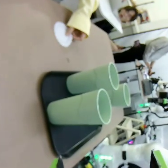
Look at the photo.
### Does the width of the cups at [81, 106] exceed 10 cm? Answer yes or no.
No

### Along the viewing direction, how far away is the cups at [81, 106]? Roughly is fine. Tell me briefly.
The distance between the lens and the cups at [81, 106] is 0.38 m.

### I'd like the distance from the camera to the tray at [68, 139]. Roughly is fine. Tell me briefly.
The distance between the lens and the tray at [68, 139] is 0.50 m.

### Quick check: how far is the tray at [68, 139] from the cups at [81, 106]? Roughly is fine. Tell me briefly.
Between the tray at [68, 139] and the cups at [81, 106], the distance is 0.17 m.

